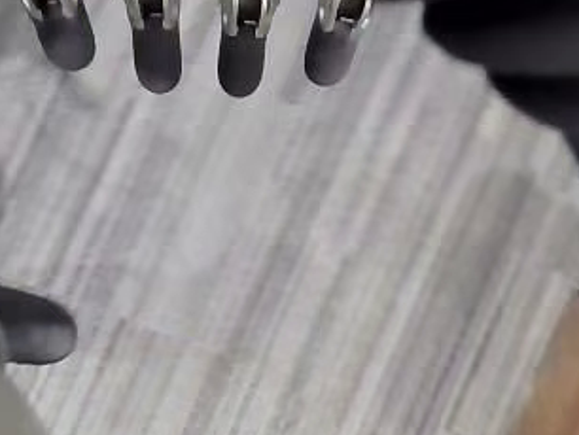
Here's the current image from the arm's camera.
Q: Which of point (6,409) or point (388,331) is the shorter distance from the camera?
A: Point (6,409)
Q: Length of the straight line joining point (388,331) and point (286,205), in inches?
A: Roughly 8.8 inches
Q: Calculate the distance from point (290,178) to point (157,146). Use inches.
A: Roughly 6.4 inches
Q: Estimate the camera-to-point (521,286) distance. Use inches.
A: Roughly 34.4 inches
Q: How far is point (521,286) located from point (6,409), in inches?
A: Roughly 29.9 inches
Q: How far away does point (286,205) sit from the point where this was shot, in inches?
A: Roughly 27.7 inches
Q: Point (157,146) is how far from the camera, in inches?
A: Roughly 24.8 inches
